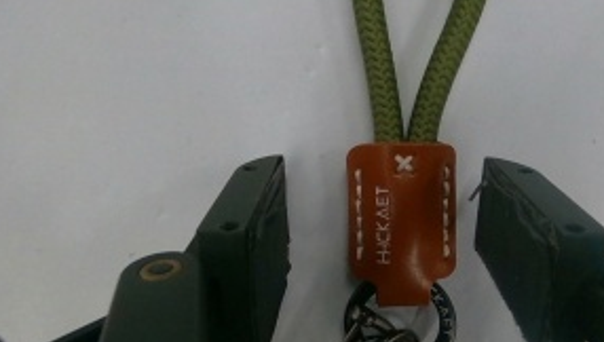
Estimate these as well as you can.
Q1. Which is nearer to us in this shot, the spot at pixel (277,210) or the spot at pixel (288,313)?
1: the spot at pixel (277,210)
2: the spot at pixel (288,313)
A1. 1

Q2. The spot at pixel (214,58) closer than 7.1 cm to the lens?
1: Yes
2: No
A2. 2

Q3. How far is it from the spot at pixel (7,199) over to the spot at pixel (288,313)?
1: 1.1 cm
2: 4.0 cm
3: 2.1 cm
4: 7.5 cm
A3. 4

